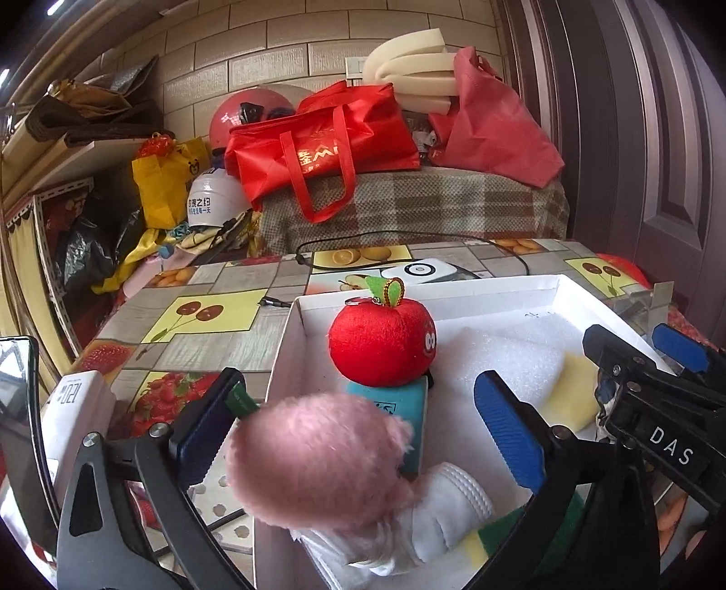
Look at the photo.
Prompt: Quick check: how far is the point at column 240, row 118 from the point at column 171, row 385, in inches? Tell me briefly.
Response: Straight line: 23.7 inches.

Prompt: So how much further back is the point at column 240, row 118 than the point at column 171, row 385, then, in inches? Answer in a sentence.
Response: The point at column 240, row 118 is farther by 12.3 inches.

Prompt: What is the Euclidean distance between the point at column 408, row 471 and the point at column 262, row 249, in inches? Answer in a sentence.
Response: My estimate is 21.8 inches.

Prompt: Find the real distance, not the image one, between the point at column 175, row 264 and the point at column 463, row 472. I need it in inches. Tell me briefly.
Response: About 27.3 inches apart.

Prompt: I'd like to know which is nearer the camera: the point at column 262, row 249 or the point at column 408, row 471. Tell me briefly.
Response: The point at column 408, row 471, it seems.

